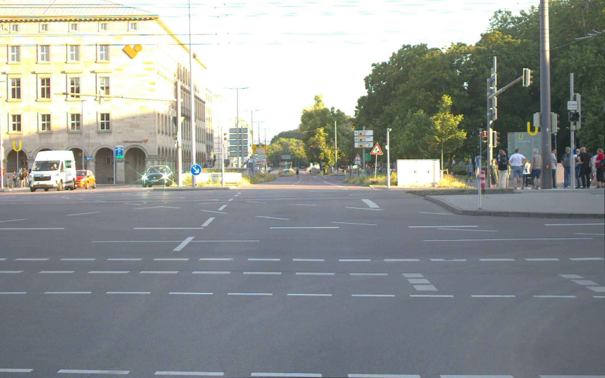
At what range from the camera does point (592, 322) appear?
10.8 m

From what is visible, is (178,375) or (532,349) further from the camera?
(532,349)

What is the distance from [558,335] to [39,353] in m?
4.62

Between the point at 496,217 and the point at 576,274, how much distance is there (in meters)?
10.5

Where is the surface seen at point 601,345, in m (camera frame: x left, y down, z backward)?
(-2.62, 1.39, -9.41)

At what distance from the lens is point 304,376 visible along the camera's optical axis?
7980 millimetres

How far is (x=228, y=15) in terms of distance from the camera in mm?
38780

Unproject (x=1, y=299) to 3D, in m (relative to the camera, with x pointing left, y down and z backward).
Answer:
(3.29, 1.25, -11.89)

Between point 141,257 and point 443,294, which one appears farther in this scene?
point 141,257

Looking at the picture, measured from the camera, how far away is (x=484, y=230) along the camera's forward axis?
2175 cm

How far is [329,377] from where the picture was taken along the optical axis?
312 inches

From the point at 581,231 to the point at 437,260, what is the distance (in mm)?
5710

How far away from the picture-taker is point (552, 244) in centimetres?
1857

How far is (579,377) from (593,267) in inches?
311

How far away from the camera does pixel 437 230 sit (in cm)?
2217

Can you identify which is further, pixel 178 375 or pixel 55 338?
pixel 55 338

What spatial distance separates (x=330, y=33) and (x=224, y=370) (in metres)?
28.9

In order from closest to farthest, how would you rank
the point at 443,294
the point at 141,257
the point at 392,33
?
the point at 443,294
the point at 141,257
the point at 392,33

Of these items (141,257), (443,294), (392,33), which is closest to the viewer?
(443,294)

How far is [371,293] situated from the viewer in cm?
1268

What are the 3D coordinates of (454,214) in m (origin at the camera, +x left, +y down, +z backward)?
(-3.82, 0.71, -26.78)

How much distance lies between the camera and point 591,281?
46.0ft

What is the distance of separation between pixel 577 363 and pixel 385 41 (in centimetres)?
3138
